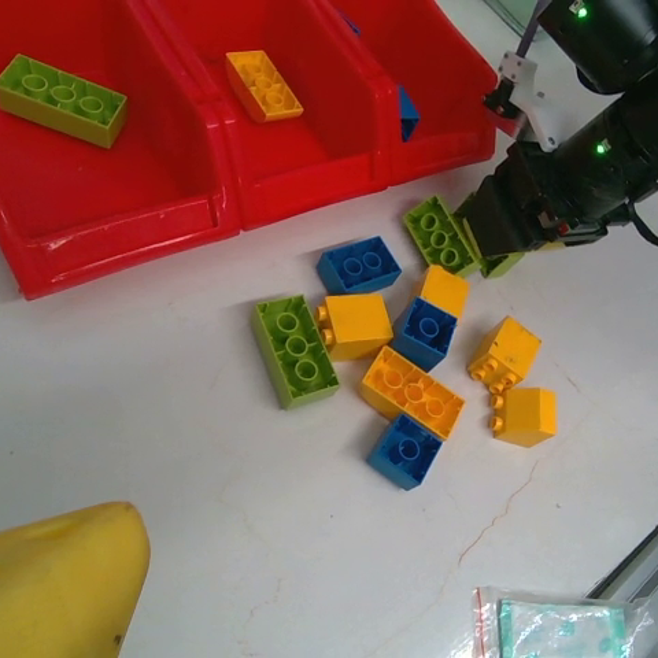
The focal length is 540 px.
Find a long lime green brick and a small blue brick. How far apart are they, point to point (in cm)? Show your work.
Long lime green brick: at (37, 92), depth ≈ 32.3 cm
Small blue brick: at (406, 451), depth ≈ 32.4 cm
Difference in the image plane ≈ 31.1 cm
Depth difference = 32.4 - 32.3 = 0.1 cm
Distance = √(difference in the image plane² + depth difference²) = √(31.1² + 0.1²) = 31.1 cm
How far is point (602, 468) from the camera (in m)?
0.399
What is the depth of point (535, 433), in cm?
35.6
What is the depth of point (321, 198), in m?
0.365
